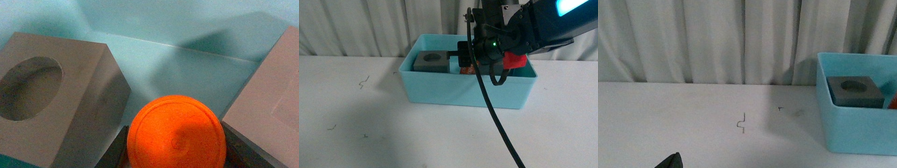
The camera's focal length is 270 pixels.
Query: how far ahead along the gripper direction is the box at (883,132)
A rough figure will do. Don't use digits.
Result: Twenty-eight centimetres
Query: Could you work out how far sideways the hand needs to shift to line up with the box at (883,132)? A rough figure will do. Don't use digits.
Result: Nineteen centimetres right
